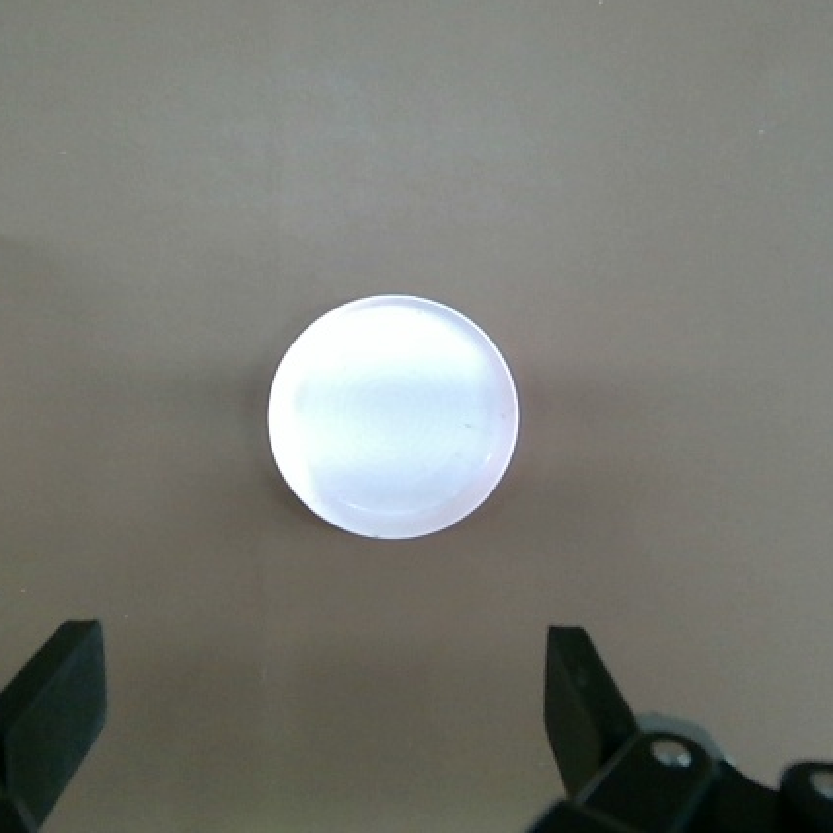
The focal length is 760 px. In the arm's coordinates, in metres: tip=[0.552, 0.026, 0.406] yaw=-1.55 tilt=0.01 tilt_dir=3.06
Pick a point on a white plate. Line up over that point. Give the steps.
White plate: at (392, 396)
Where the gripper would land: (363, 379)
Error right in the image ~ 0.022 m
Error up in the image ~ -0.013 m
Image right, in the arm's axes = (cos(yaw), sin(yaw)) = (cos(-1.55), sin(-1.55)) = (0.021, -1.000)
Image up, in the arm's axes = (-sin(yaw), cos(yaw)) = (1.000, 0.021)
Move = error right * image right + error up * image up = 0.022 * (0.021, -1.000) + (-0.013) * (1.000, 0.021) = (-0.013, -0.022) m
New position = tip + move = (0.552, 0.026) + (-0.013, -0.022) = (0.539, 0.004) m
Distance to move = sqrt((-0.013)**2 + (-0.022)**2) = 0.026 m
Lined up before moving (within 0.02 m)? 0.026 >= 0.02, so no
